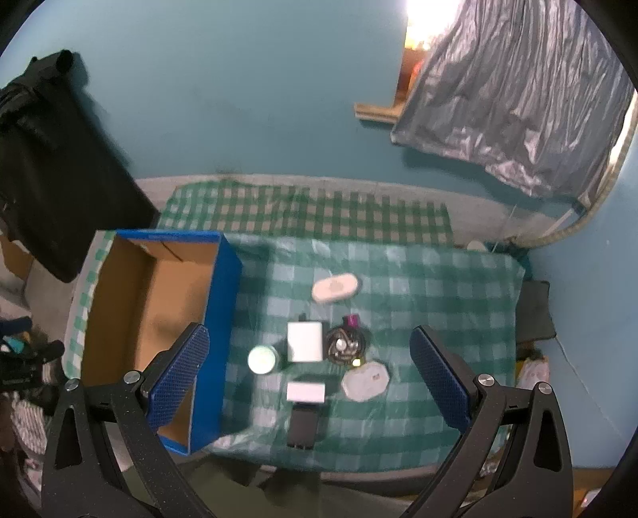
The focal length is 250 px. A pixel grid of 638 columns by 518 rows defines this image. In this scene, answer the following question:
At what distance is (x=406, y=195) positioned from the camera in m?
0.869

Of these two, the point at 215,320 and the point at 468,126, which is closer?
the point at 215,320

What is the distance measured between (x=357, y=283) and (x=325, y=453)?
27.8 cm

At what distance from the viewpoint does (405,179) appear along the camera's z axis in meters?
0.816

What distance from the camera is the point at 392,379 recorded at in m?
0.332

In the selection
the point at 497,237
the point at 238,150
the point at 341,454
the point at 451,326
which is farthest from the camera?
the point at 497,237

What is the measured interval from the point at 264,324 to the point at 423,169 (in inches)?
28.68

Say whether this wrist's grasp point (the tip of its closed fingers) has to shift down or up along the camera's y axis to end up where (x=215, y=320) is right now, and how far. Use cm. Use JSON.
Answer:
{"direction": "down", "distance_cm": 5.2}

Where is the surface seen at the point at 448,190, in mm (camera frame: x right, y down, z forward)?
(538, -259, 814)

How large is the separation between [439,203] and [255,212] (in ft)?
2.353

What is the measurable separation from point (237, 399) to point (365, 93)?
742 mm

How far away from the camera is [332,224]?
854 millimetres

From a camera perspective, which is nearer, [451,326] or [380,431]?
[380,431]

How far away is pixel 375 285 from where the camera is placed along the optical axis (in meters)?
0.402

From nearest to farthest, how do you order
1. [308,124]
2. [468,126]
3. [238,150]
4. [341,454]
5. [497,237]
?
[341,454]
[468,126]
[308,124]
[238,150]
[497,237]

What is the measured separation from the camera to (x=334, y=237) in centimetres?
83.7

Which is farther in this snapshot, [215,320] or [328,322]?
[328,322]

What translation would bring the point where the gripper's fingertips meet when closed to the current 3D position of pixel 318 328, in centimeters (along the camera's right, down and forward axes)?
(1.2, 6.8, 21.8)

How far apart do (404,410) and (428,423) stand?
54 millimetres

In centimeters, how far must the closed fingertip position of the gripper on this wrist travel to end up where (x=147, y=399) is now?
9.1

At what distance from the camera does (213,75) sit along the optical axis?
0.511 m

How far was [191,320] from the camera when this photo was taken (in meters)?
0.384

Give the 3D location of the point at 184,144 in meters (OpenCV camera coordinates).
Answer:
(-0.464, -0.423, 0.758)

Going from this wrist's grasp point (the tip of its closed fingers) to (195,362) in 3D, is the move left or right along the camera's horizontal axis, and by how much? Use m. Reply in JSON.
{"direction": "left", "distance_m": 0.051}

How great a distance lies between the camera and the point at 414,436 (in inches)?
11.19

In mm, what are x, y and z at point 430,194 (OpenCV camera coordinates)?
(469, -244, 841)

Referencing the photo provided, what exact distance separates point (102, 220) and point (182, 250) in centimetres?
80.1
